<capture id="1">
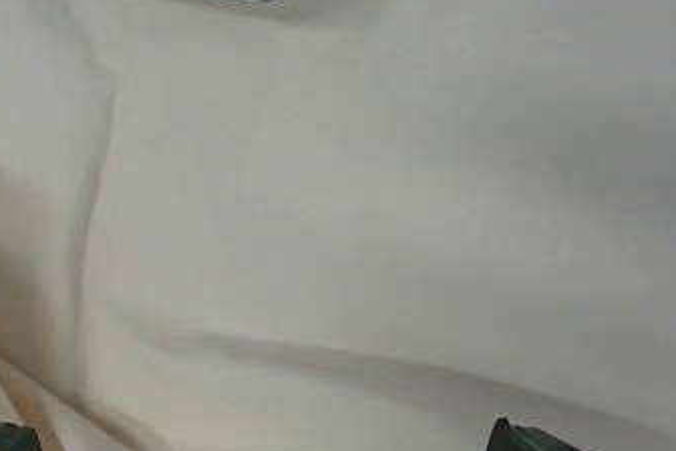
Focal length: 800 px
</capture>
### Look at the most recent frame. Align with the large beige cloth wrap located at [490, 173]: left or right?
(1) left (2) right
2

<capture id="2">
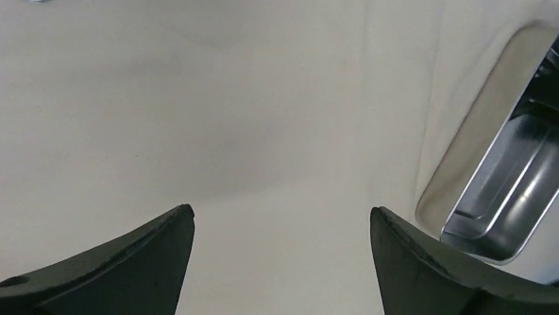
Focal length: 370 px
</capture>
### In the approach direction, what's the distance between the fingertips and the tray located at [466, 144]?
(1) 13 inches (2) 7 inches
2

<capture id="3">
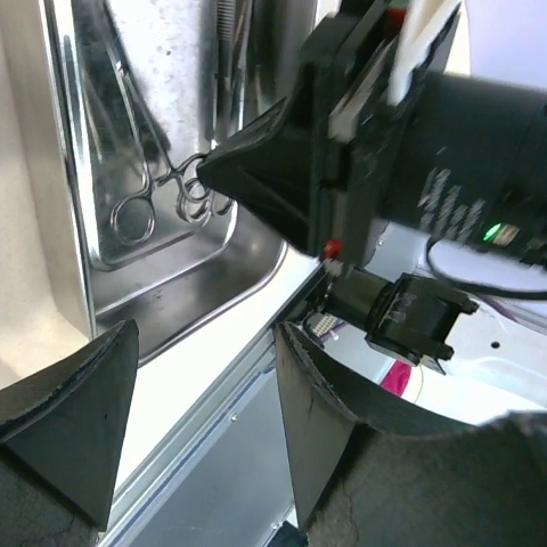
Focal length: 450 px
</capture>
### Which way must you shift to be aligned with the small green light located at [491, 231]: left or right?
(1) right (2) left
1

